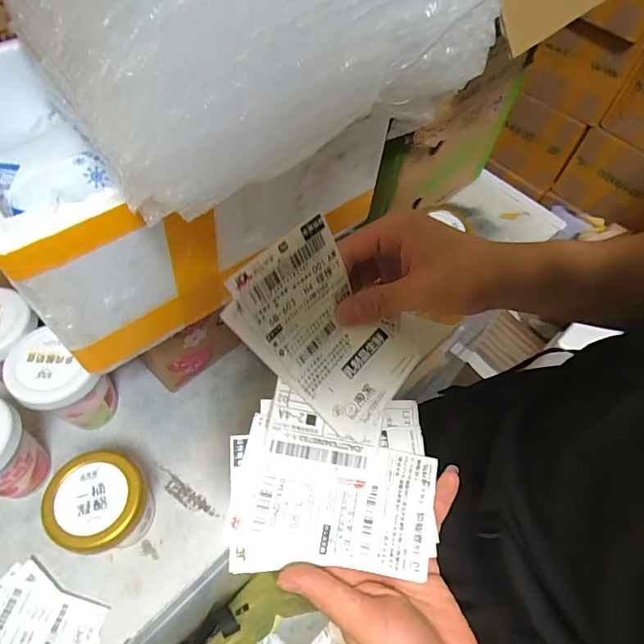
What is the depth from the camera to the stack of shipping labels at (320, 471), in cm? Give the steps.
Edge pixels: (231, 481), (435, 481)
Real size across the line of sight ≈ 13.4 cm
Size in the image = 435 − 231 = 204 px
Focal length ≈ 460 px
Distance = focal length × real size / size in the image = 460 × 13.4 / 204 = 30.2 cm
